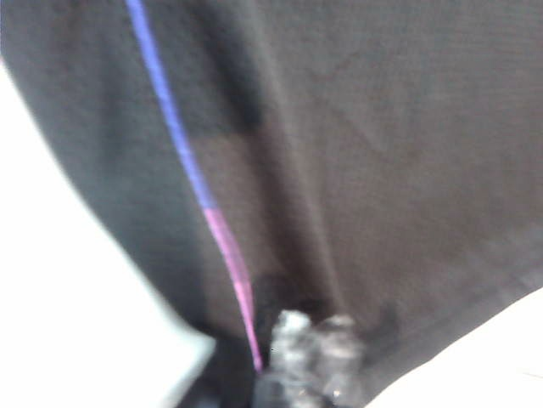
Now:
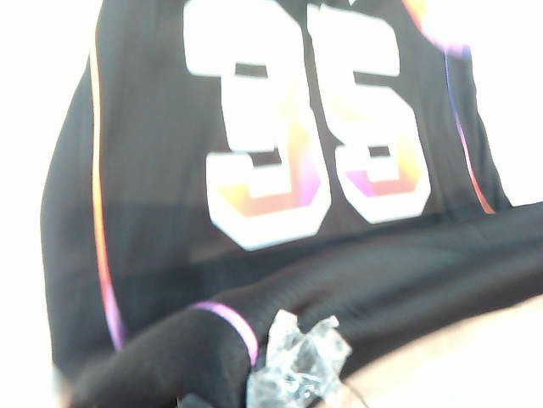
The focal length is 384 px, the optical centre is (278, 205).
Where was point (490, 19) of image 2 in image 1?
out of view
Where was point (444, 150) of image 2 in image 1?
out of view
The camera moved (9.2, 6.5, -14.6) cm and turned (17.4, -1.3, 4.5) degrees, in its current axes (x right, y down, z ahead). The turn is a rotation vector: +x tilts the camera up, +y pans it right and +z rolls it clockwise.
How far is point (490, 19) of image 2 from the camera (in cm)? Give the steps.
Same point in image 1: out of view, so can't triangulate
Estimated depth ~ 50.1 cm
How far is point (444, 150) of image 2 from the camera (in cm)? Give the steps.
Same point in image 1: out of view, so can't triangulate
Estimated depth ~ 40.3 cm
